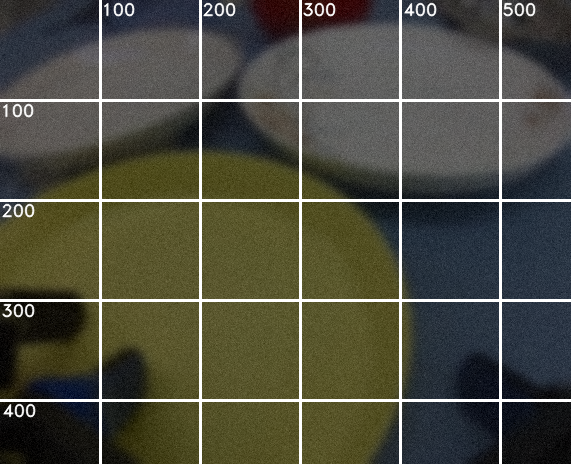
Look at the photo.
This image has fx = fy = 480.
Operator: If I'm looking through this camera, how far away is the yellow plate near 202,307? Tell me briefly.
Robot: I'd estimate 7.1 inches.
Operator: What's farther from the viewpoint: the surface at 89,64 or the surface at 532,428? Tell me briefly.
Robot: I'd go with the surface at 89,64.
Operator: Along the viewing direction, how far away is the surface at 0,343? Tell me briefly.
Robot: About 4.8 inches.
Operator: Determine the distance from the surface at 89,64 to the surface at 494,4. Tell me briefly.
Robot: Approximately 12.8 inches.
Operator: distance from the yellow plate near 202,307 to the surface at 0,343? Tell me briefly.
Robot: I get 3.1 inches.
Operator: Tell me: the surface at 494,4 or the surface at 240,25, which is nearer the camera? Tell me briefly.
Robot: The surface at 494,4 is nearer the lens.
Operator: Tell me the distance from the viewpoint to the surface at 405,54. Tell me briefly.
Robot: About 11.8 inches.
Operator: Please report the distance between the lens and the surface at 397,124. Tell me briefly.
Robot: Somewhere near 10.4 inches.
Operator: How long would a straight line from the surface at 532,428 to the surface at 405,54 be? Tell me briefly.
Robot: approx 10.9 inches
